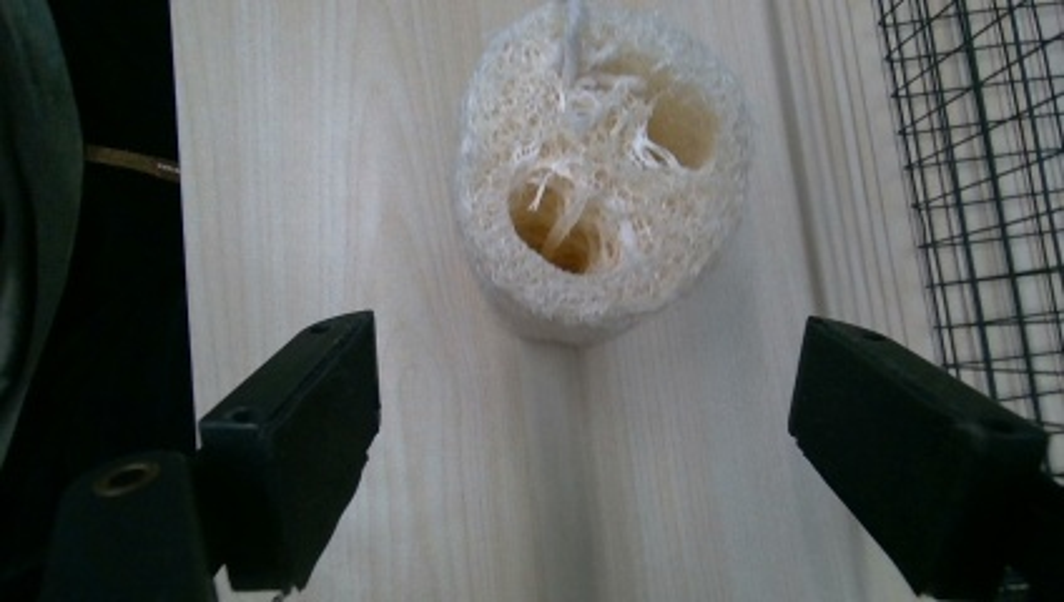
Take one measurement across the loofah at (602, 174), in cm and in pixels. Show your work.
Actual size ≈ 5.6 cm
Edges: (457, 158), (742, 190)
Size in the image = sqrt((742 - 457)^2 + (190 - 158)^2) = 287 px
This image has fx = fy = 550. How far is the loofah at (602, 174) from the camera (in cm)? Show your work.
Distance = focal length * actual size / size in the image = 550 * 5.6 / 287 = 10.7 cm
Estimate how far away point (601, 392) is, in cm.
17.7
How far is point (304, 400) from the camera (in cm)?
7.1
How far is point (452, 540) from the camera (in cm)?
17.3
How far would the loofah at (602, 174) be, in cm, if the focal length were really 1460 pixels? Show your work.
Distance = focal length * actual size / size in the image = 1460 * 5.6 / 287 = 28.5 cm
